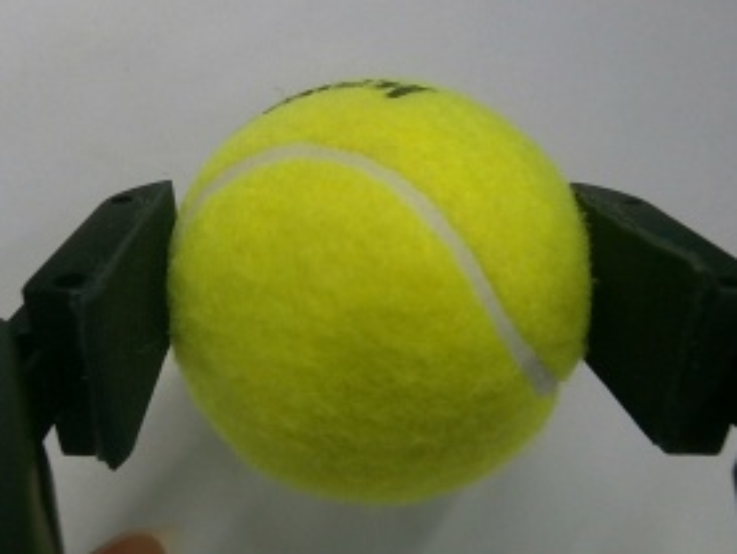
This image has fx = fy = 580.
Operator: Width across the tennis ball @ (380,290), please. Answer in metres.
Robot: About 0.068 m
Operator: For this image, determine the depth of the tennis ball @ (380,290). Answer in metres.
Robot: About 0.077 m
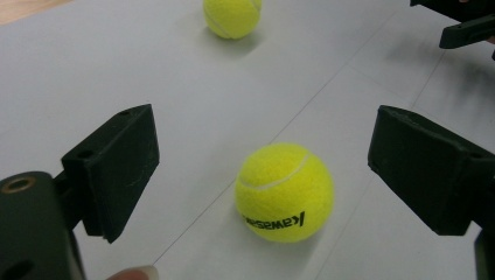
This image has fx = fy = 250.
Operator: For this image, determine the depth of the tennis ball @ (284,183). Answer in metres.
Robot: About 0.148 m
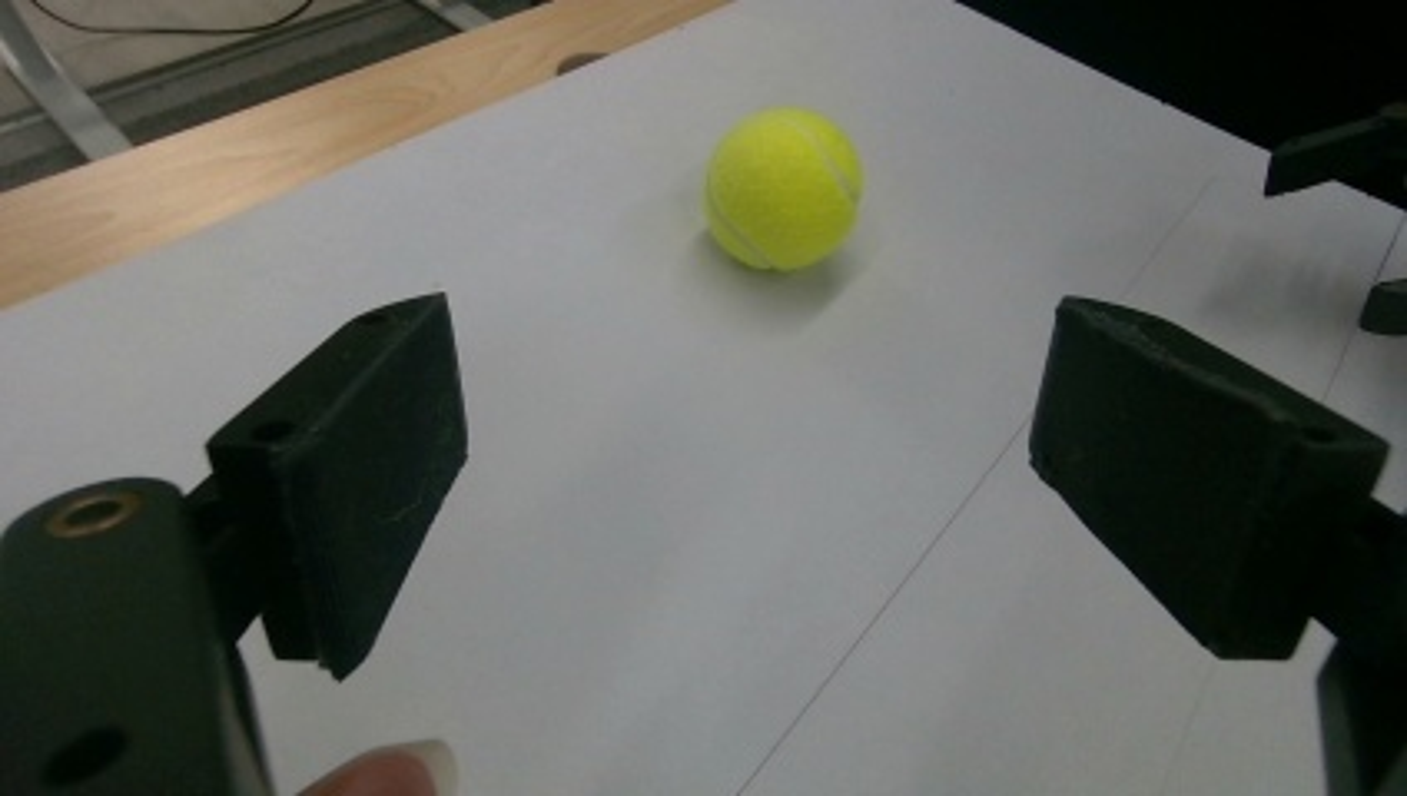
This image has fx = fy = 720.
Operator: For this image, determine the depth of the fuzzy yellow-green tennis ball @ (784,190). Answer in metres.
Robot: About 0.277 m
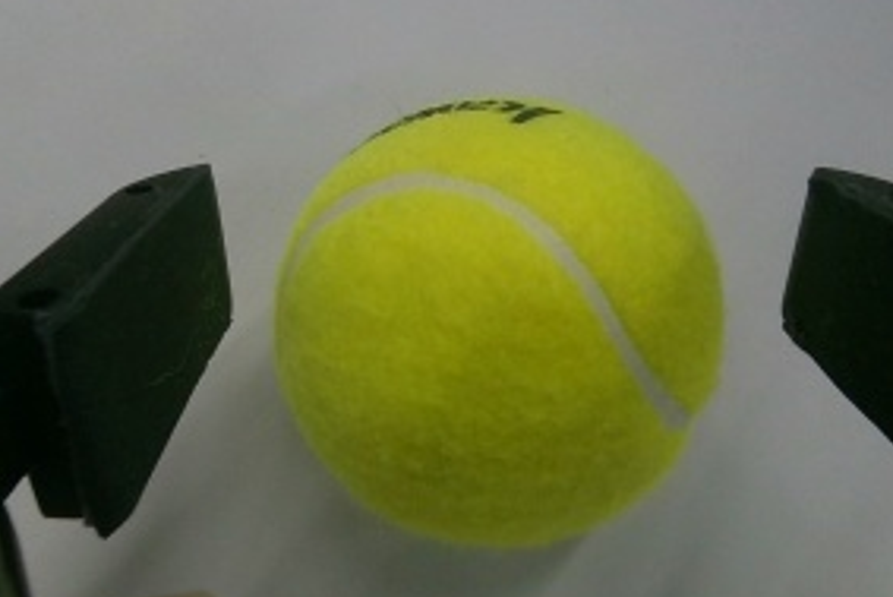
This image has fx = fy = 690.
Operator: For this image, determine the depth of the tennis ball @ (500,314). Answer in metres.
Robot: About 0.078 m
